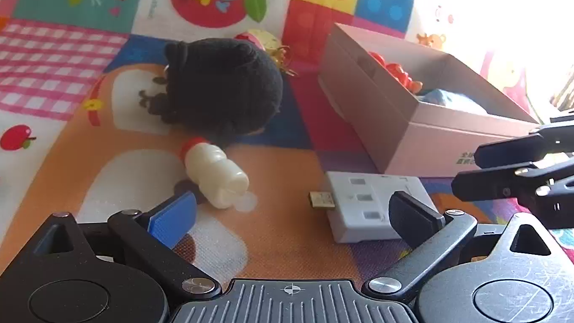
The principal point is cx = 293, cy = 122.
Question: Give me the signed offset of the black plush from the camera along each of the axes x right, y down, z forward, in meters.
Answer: [-0.043, -0.021, 0.206]

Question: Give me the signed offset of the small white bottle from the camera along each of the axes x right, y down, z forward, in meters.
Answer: [-0.041, 0.032, 0.170]

